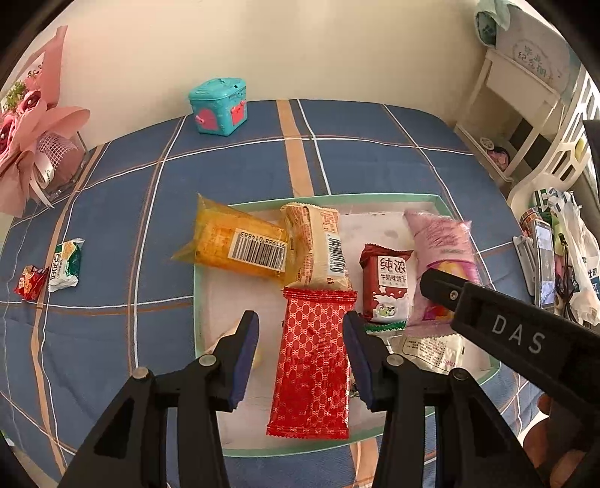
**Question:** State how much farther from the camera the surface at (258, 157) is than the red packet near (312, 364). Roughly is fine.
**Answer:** About 15 centimetres

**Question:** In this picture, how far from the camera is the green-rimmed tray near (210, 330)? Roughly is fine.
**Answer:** About 20 centimetres

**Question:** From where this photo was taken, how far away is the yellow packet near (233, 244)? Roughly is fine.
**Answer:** About 18 centimetres

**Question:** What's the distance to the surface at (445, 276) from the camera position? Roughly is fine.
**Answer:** About 12 centimetres

